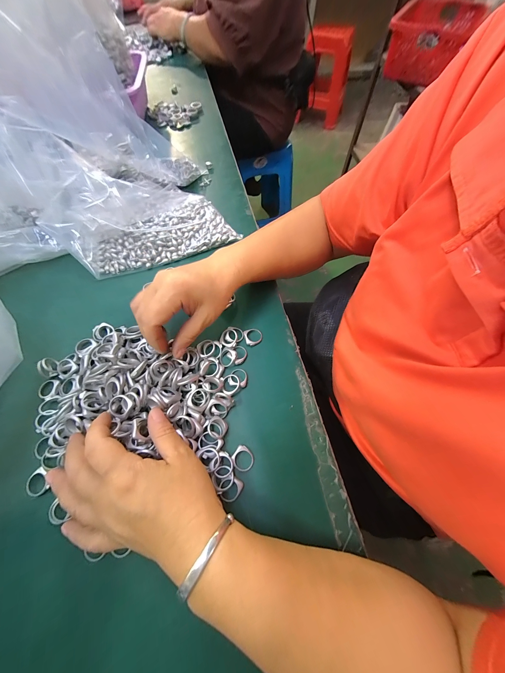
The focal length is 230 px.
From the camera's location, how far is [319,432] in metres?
0.236

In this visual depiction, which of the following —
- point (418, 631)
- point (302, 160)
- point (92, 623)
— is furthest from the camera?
point (302, 160)

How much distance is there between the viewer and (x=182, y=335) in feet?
0.787

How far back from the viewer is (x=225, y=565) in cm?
14.3

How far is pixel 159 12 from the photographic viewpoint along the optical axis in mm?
602

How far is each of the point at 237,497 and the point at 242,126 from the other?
3.315ft

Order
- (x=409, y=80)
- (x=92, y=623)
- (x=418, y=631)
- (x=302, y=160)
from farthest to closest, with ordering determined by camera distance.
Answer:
(x=302, y=160) > (x=409, y=80) > (x=92, y=623) > (x=418, y=631)

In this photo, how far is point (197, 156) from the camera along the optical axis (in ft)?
1.507

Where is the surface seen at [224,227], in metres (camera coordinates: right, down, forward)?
(-0.043, -0.170, 0.357)

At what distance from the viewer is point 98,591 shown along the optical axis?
0.185m

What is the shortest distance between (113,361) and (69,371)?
0.074m

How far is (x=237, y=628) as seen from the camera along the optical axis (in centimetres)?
13.3

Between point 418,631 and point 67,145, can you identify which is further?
point 67,145

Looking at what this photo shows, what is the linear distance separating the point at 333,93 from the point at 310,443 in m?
2.143

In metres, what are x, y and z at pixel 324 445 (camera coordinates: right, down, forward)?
(0.072, 0.110, 0.232)

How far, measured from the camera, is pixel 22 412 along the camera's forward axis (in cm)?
25.6

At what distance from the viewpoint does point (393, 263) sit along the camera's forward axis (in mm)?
208

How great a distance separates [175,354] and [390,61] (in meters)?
1.291

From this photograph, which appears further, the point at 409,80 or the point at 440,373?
the point at 409,80

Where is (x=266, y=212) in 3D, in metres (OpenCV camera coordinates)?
(0.083, -0.738, 1.373)

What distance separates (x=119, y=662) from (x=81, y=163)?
0.509 metres

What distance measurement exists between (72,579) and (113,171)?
511mm

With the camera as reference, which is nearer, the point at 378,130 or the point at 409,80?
the point at 409,80
